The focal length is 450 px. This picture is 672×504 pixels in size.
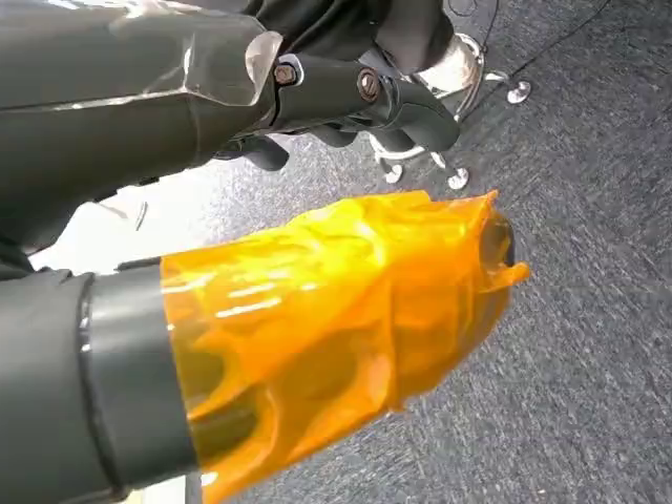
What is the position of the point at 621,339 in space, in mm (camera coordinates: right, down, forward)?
(396, 122, 612)

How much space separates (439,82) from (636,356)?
60.4cm

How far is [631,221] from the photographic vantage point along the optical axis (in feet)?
2.141

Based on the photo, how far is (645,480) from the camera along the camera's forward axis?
21.29 inches

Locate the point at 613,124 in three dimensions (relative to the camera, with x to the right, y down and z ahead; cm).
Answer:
(45.3, -20.8, 72.1)

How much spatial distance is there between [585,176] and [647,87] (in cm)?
16.2

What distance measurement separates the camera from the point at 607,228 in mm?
677

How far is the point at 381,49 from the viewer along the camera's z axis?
0.795m

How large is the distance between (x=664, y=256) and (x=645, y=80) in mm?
299

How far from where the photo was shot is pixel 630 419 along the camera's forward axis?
0.573 metres

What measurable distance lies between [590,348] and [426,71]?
22.12 inches

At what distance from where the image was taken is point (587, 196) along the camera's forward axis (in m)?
0.717

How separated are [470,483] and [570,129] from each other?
0.624 m

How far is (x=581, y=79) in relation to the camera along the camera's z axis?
79.2 centimetres

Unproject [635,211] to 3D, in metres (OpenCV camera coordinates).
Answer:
(0.443, -0.060, 0.652)

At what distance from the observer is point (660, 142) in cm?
65.4

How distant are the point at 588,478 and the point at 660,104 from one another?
0.558 metres

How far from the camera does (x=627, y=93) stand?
0.717 meters
